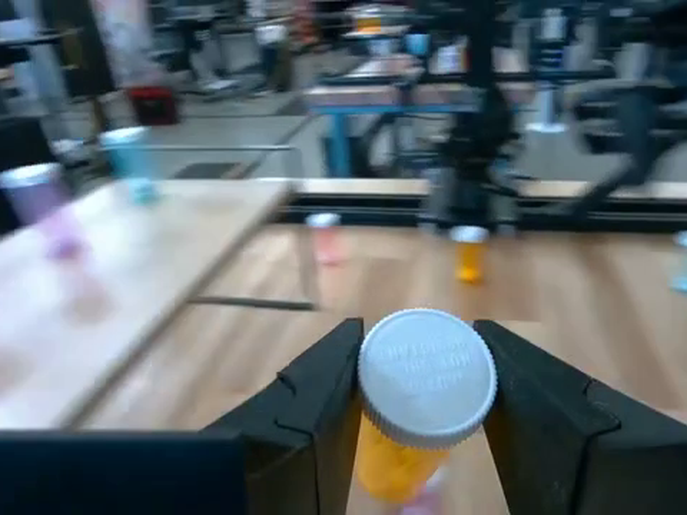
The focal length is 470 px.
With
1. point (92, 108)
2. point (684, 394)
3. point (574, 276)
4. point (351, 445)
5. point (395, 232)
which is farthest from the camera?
point (92, 108)

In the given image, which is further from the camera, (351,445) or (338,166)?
(338,166)

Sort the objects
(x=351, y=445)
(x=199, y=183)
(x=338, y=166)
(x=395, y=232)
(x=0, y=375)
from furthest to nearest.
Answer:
1. (x=338, y=166)
2. (x=395, y=232)
3. (x=199, y=183)
4. (x=0, y=375)
5. (x=351, y=445)

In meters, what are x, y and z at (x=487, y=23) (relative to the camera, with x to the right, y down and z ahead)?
(0.164, -0.267, 0.516)

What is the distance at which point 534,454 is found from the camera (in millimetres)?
71

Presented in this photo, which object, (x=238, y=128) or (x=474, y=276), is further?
(x=238, y=128)

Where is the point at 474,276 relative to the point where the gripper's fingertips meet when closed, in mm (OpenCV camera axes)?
(131, 2, 414)

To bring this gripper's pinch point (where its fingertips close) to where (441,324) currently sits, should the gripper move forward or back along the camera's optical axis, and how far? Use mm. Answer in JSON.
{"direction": "back", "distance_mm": 18}

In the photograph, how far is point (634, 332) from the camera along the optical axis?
0.417m

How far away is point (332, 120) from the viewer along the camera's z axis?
1721 mm

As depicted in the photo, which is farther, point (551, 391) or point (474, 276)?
point (474, 276)

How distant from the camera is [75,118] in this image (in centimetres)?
389.2

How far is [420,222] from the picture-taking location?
65.4 cm

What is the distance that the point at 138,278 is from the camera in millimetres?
315

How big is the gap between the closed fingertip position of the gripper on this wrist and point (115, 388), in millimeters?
193

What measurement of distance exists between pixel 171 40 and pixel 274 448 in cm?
541.8

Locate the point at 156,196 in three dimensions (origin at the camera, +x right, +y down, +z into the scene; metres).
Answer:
(-0.171, -0.056, 0.443)

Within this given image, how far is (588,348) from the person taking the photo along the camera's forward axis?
16.09 inches

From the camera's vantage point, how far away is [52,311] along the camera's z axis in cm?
29.1

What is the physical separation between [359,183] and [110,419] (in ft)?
1.742

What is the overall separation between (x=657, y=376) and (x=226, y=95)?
5.289 metres

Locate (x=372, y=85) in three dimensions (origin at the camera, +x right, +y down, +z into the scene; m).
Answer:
(0.106, -0.614, 1.649)

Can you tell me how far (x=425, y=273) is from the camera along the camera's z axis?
0.550 meters

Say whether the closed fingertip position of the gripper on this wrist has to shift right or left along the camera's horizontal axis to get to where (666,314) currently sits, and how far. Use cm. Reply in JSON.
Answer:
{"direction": "right", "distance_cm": 30.2}

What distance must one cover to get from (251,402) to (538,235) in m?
0.599

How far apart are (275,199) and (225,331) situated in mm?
167

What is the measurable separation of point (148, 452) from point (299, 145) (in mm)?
3621
